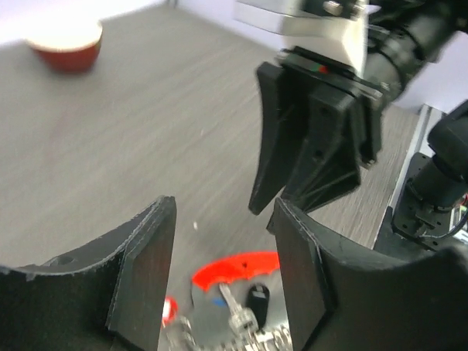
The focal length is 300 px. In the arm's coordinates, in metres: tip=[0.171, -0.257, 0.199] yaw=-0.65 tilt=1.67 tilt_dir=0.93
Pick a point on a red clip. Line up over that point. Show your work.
Red clip: at (236, 266)
Spot straight below the gripper: (193, 329)
Offset right in the image ≈ 0.041 m
Offset up in the image ≈ 0.064 m
Image right, in the arm's axes = (cos(yaw), sin(yaw)) = (cos(-0.65), sin(-0.65)) = (0.796, -0.605)
Image up, in the arm's axes = (-sin(yaw), cos(yaw)) = (0.605, 0.796)
Move = offset right × image right + offset up × image up = 0.041 × (0.796, -0.605) + 0.064 × (0.605, 0.796) = (0.071, 0.026) m
Goal = tip + move = (0.171, -0.257) + (0.071, 0.026) = (0.242, -0.231) m
Distance to move = √(0.071² + 0.026²) = 0.076 m
Already lined up (within 0.02 m)? 0.076 ≥ 0.02, so no
